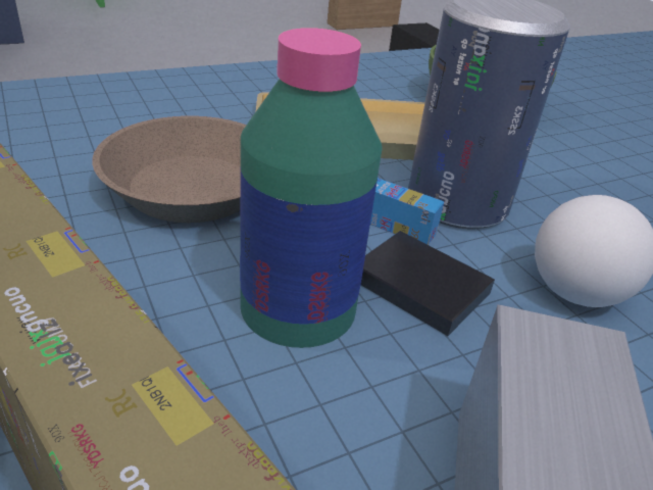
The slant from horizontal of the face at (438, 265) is 0°.
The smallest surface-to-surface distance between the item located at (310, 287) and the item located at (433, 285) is 0.006 meters.
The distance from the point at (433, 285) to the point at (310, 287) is 0.077 meters.
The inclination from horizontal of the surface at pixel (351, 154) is 59°.
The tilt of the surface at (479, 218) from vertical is 0°.
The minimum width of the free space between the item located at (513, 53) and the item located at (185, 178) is 0.081 meters.
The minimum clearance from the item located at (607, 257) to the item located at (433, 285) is 0.023 meters.
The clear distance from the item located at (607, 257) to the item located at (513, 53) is 0.035 meters.
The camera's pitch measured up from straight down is 54°.
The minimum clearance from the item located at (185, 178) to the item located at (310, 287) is 0.040 meters.
